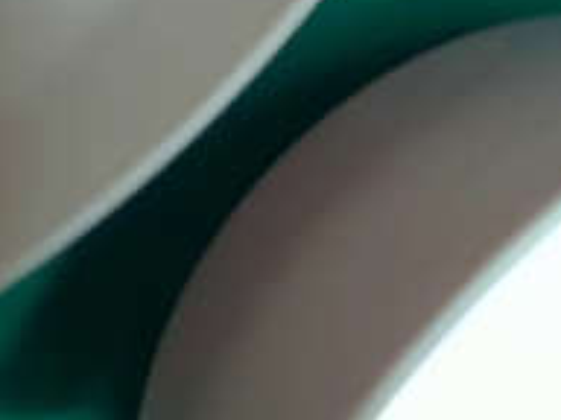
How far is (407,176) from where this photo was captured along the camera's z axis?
0.089m

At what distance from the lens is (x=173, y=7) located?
83mm

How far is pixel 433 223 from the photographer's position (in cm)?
8.1

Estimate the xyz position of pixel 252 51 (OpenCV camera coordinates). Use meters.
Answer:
(-0.002, -0.013, 0.078)

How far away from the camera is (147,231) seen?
10.6 centimetres

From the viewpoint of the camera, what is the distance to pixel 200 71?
0.262ft

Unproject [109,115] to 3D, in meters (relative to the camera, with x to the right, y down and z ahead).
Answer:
(-0.015, -0.008, 0.082)

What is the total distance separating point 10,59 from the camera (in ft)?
0.289

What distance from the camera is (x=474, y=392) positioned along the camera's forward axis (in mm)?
137

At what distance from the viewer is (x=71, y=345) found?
108 mm

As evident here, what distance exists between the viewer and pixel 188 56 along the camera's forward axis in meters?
0.081

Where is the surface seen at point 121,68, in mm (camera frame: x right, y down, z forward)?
(-14, -12, 84)
